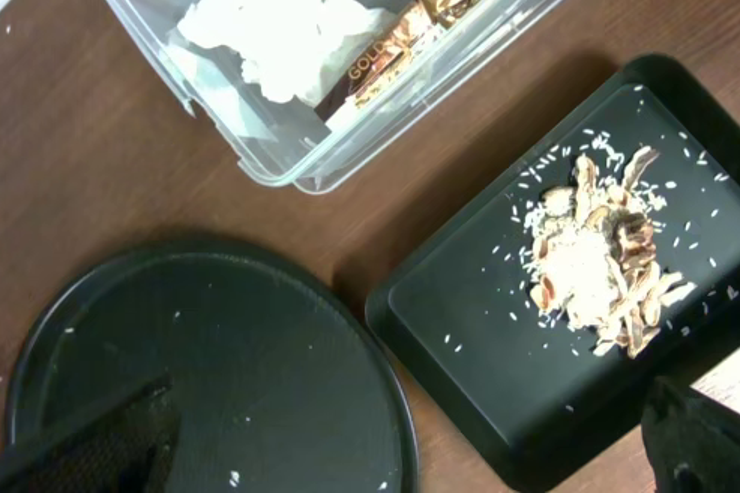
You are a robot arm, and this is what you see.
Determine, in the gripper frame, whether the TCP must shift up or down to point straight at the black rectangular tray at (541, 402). Down.
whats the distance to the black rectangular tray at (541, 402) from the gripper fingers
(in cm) Around 30.9 centimetres.
